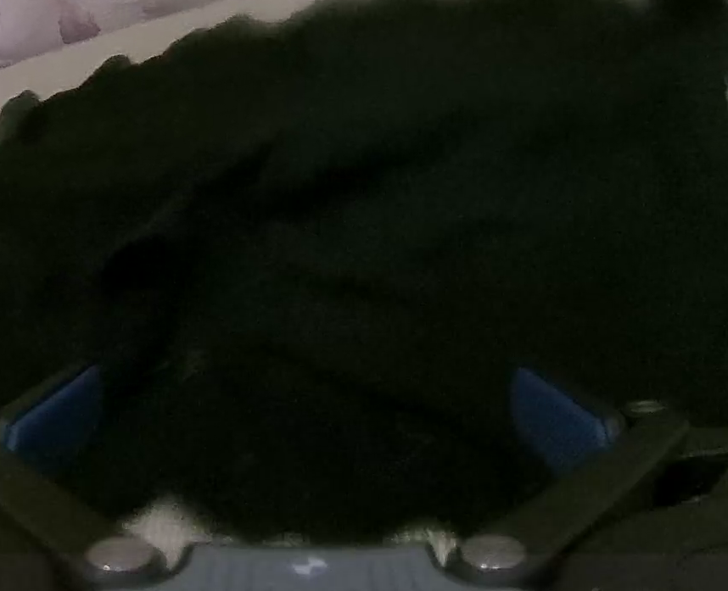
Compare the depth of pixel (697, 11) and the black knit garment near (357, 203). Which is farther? pixel (697, 11)
